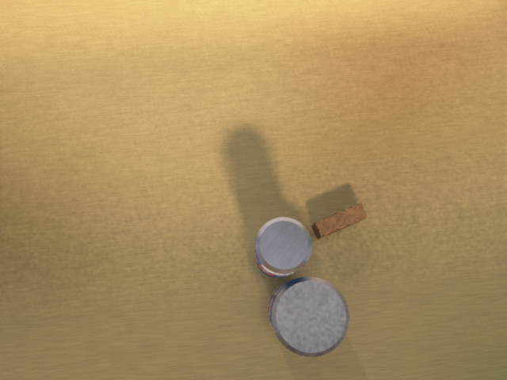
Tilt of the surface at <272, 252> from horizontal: 0 deg
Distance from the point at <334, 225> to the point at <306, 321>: 134 mm
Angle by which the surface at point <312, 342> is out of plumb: 90 deg
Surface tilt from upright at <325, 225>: 90 deg
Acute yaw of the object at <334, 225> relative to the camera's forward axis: 67 deg
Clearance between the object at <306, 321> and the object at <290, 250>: 6 mm
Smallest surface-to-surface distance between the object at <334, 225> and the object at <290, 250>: 26 mm
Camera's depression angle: 78 deg
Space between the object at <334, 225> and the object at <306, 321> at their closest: 50 mm
